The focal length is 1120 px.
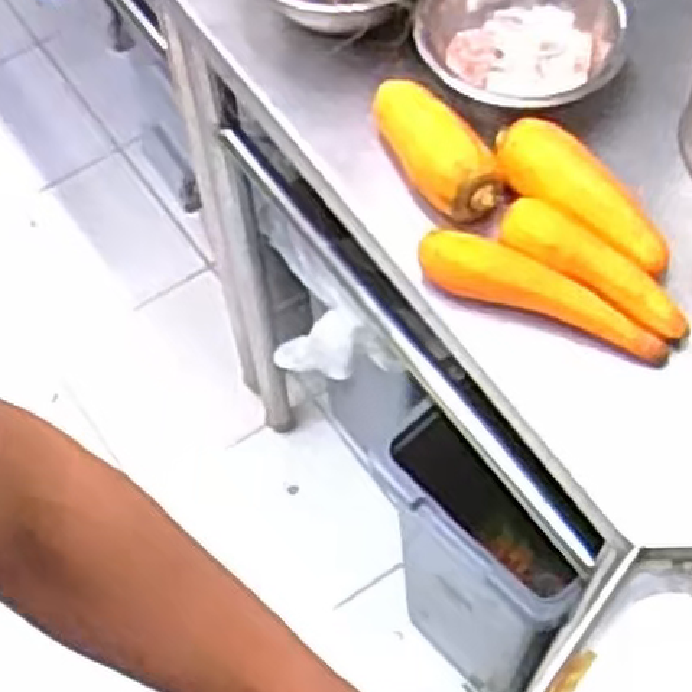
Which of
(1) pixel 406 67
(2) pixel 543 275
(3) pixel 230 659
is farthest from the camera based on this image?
(1) pixel 406 67

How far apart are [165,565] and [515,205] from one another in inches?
17.92

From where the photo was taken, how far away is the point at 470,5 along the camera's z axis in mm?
922

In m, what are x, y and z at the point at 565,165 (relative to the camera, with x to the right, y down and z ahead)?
(0.157, -0.127, 0.819)

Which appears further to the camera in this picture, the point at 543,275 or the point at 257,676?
the point at 543,275

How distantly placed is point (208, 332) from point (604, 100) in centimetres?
111.7

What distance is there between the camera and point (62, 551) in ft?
1.428

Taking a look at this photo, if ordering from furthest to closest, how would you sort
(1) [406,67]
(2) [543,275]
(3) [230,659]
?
(1) [406,67] > (2) [543,275] > (3) [230,659]

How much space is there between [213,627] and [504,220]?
1.437ft

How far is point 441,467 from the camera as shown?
1.493 m

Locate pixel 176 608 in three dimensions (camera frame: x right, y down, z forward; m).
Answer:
(-0.071, 0.111, 0.462)

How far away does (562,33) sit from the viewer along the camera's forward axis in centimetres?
92.0

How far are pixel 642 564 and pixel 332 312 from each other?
608 mm

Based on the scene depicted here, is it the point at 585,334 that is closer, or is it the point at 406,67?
the point at 585,334

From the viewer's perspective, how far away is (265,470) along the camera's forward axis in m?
1.792

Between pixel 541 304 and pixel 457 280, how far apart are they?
0.201ft

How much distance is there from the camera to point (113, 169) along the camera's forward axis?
2109 millimetres

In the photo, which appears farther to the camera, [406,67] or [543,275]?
[406,67]

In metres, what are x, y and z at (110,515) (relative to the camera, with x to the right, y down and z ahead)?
(-0.093, 0.067, 0.440)

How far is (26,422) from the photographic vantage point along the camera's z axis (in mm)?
436

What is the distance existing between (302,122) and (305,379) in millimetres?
883

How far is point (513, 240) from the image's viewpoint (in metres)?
0.808

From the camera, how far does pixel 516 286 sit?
0.790 m
